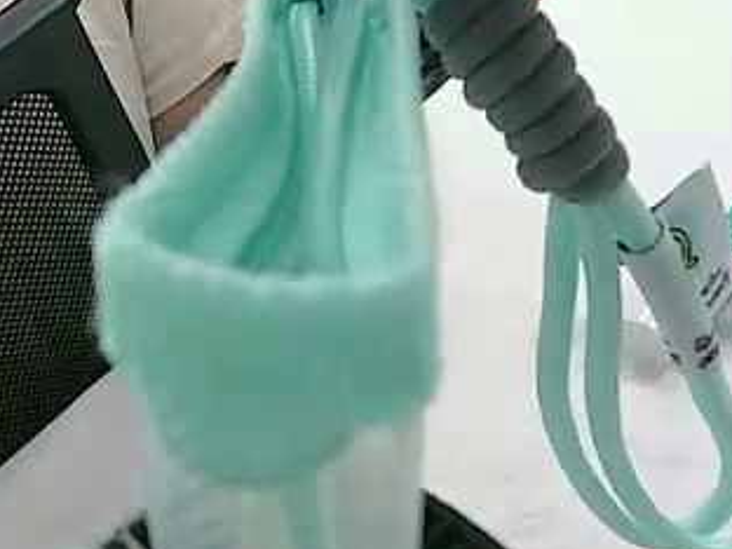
- Give the 3D distance separating the spot at (484, 486) and the spot at (538, 510). Reply in plain English.
- ~21 mm
- Give the 3D distance separating the spot at (660, 29) and the spot at (141, 10). Reply in plain English.
- ~296 mm
- Give the 3D distance separating the spot at (73, 531) and the spot at (52, 212). Reply in plain English.
- ~150 mm
- Checking: how far is the spot at (660, 29) from my camera right now? Reply in plain English.
- About 524 mm from the camera.
- Which sits in front relative to the camera, the spot at (73, 531) or the spot at (141, 10)? Reply in plain English.
- I'd say the spot at (73, 531).
